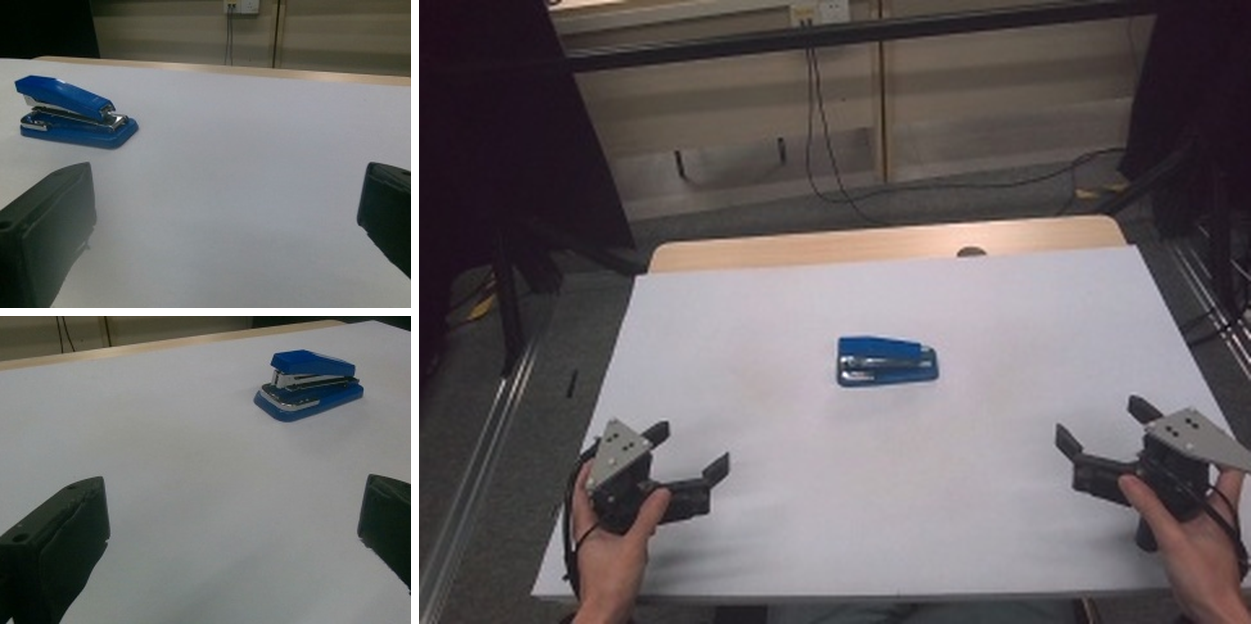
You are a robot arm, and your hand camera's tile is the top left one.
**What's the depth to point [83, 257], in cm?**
18

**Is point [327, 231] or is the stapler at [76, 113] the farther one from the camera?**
stapler at [76, 113]

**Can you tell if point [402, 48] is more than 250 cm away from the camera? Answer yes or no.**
No.

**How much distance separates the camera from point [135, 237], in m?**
0.19

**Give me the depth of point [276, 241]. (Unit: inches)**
7

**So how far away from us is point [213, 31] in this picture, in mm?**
1463

